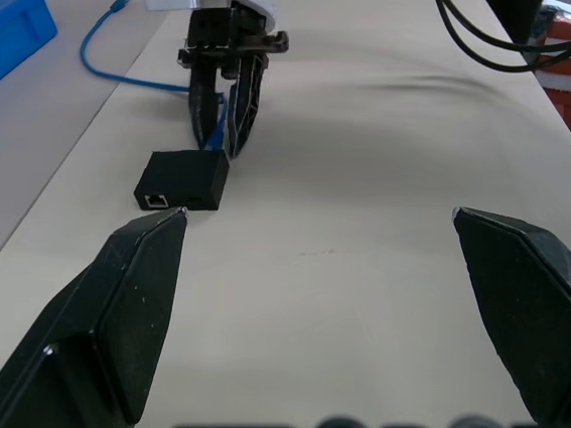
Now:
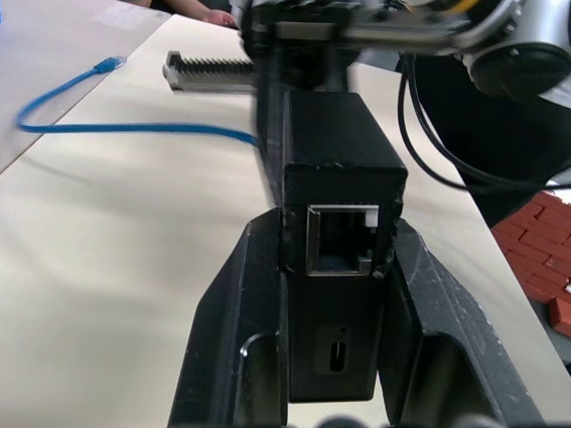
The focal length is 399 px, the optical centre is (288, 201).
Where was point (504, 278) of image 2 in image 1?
[557, 146]
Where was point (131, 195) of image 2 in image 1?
[167, 146]
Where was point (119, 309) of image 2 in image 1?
hidden
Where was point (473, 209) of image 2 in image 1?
[524, 80]
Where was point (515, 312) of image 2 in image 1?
[568, 179]
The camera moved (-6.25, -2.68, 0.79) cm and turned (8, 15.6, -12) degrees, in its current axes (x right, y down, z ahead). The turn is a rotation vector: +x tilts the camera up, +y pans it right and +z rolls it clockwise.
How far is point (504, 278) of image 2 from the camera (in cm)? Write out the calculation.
Match in image 1: (557, 146)
Lens distortion: small
Without the rotation = (557, 146) rotated by (-8, -15.6, 12) degrees = (420, 245)
Disparity in x = 420 - 504 = -84 px
Pixels from centre = 420 - 288 = 132 px
Depth = (focal length × move right - pixels from centre × move ahead) / disparity = (399 × (-6.25) - 132 × 0.79) / (-84) = (-2493.75 - 104.28) / (-84) = -2598.03 / (-84) = 30.9 cm
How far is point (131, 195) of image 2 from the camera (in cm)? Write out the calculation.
Match in image 1: (167, 146)
Lens distortion: small
Without the rotation = (167, 146) rotated by (-8, -15.6, 12) degrees = (48, 160)
Disparity in x = 48 - 131 = -83 px
Pixels from centre = 48 - 288 = -240 px
Depth = (focal length × move right - pixels from centre × move ahead) / disparity = (399 × (-6.25) - (-240) × 0.79) / (-83) = (-2493.75 - (-189.6)) / (-83) = -2304.15 / (-83) = 27.8 cm
